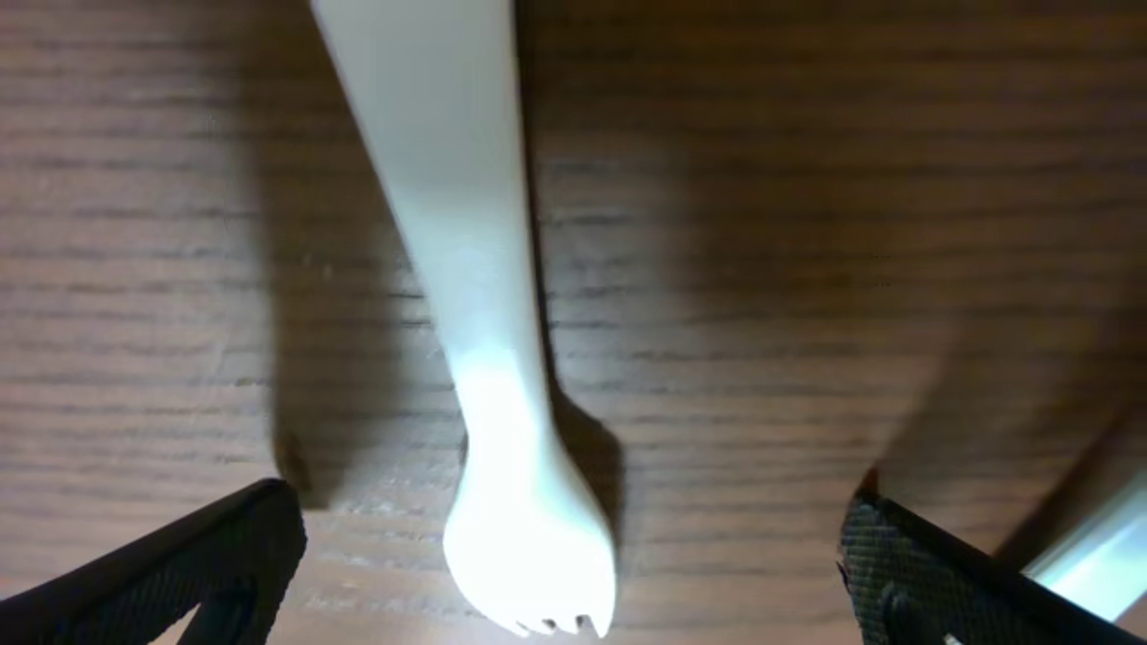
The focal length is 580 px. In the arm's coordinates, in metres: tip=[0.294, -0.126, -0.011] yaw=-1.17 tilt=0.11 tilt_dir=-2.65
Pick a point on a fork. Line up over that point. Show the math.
Fork: pixel (484, 359)
Spot straight below the gripper: (567, 533)
Gap right in the picture ≈ -0.011 m
Gap up in the picture ≈ 0.033 m
Picture right, in the arm's axes = (cos(yaw), sin(yaw)) = (cos(-1.17), sin(-1.17)) = (0.390, -0.921)
Picture up, in the arm's axes = (-sin(yaw), cos(yaw)) = (0.921, 0.390)
Move = gap right × picture right + gap up × picture up = -0.011 × (0.390, -0.921) + 0.033 × (0.921, 0.390) = (0.026, 0.023) m
New position = tip + move = (0.294, -0.126) + (0.026, 0.023) = (0.320, -0.103) m
Length of the move = √(0.026² + 0.023²) = 0.035 m
Lined up before the move (within 0.02 m)? 0.035 ≥ 0.02, so no
